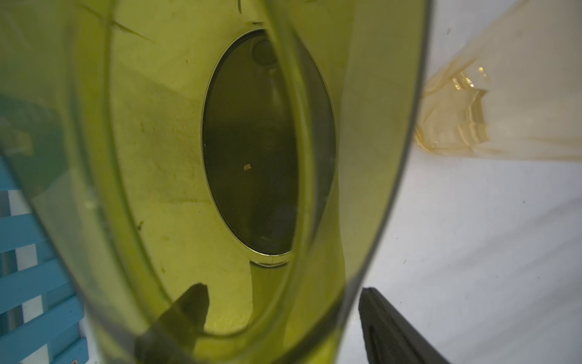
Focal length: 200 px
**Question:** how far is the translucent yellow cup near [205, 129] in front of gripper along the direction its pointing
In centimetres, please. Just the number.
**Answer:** 11

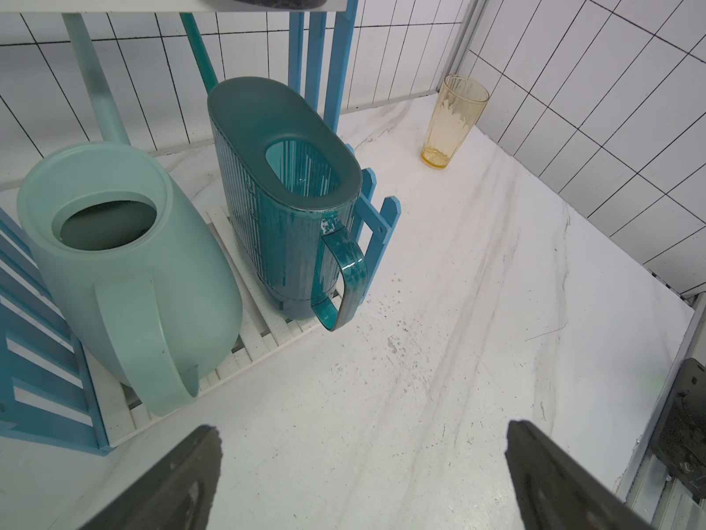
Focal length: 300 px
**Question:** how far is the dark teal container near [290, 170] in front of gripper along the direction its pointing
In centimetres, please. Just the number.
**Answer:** 20

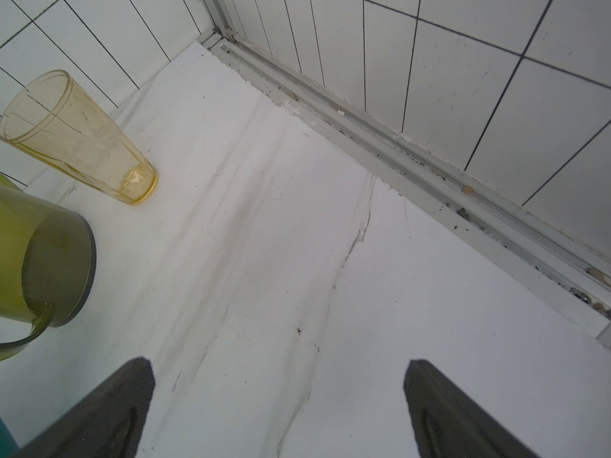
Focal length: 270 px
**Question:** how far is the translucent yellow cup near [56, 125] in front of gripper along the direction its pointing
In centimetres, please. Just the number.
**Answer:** 18

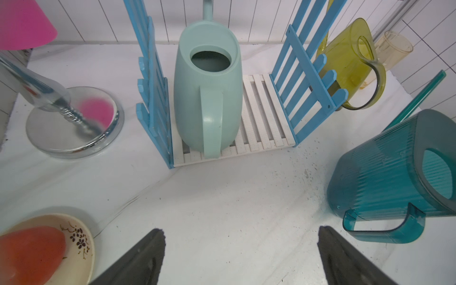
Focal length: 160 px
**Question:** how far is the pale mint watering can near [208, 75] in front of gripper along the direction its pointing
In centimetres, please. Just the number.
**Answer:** 14

